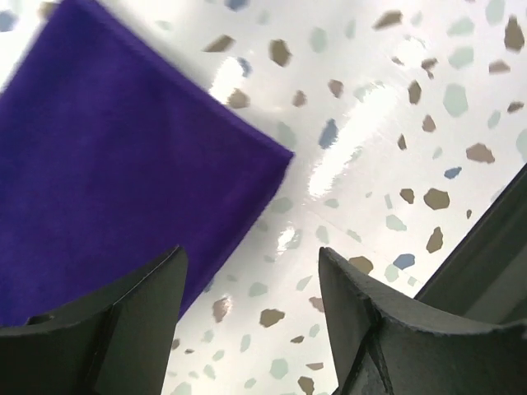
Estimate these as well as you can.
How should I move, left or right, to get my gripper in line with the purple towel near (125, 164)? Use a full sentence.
The side of the gripper that the purple towel near (125, 164) is on is the left.
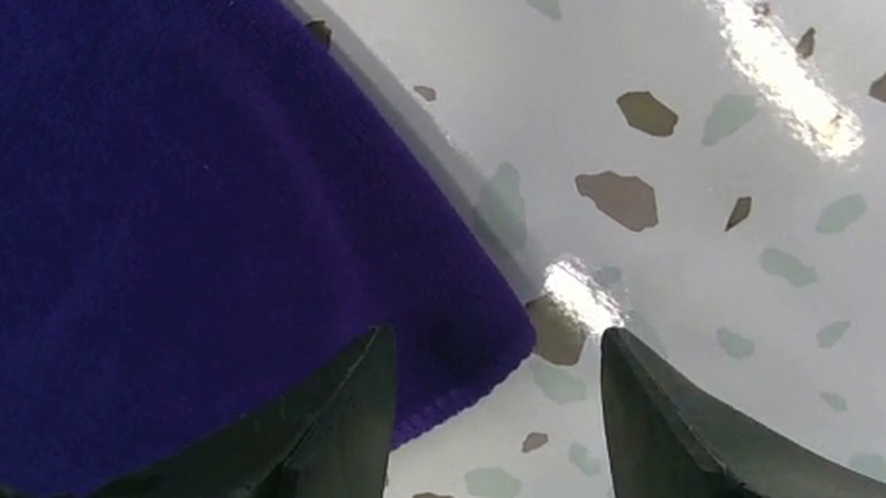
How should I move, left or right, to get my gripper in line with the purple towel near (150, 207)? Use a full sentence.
The side of the gripper that the purple towel near (150, 207) is on is the left.
